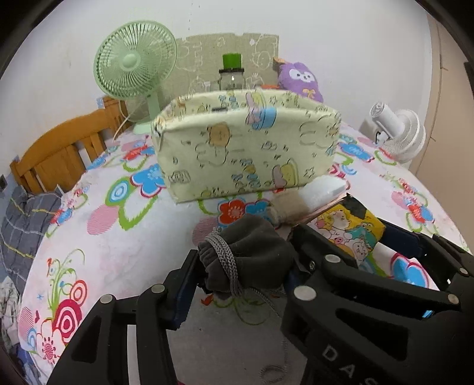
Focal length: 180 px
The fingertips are 2.0 centimeters off the tabletop.
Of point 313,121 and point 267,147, point 267,147 is lower.
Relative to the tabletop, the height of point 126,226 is 0.0 centimeters.
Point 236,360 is 0.0 centimeters above the tabletop.
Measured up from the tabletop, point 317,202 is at 2.2 centimeters.
